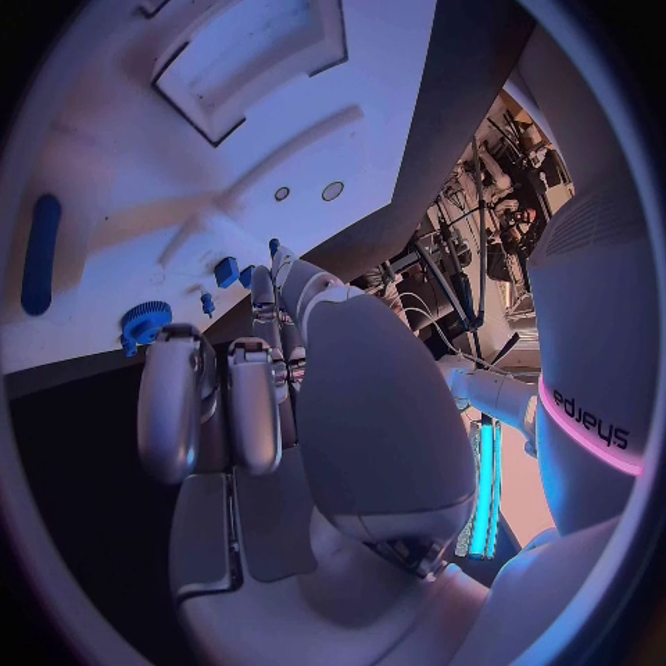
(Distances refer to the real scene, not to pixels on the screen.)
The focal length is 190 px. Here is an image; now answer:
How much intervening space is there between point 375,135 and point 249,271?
0.169 meters

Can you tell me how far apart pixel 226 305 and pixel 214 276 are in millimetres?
110

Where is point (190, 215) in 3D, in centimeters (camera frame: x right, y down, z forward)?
(-9.6, -6.5, 10.0)

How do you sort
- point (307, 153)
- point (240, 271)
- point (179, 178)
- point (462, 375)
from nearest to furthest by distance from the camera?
point (179, 178) < point (307, 153) < point (240, 271) < point (462, 375)

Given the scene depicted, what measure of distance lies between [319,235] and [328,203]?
0.201 feet

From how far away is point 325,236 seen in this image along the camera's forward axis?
0.242 metres

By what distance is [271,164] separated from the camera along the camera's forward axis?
0.101 metres

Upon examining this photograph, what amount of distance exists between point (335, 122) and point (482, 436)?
0.799m

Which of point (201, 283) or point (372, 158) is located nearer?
point (372, 158)

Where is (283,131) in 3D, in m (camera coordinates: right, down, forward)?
(-0.026, -0.096, 0.085)

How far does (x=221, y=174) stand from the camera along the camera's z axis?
0.294 feet

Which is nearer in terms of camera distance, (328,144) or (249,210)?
(328,144)

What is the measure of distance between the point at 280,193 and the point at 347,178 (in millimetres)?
65

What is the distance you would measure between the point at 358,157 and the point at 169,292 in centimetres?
21.1

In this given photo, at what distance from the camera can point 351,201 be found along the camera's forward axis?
0.636 ft

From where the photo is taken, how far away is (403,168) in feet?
0.579

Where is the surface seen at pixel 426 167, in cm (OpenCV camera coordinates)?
(13.0, -17.4, 18.9)

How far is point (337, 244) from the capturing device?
1.002 feet

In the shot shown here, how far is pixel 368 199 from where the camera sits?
206 millimetres

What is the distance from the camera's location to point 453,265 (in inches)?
24.89

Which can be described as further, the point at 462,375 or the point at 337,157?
the point at 462,375

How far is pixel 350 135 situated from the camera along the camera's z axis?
104 mm

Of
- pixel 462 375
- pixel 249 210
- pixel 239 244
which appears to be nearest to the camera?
pixel 249 210
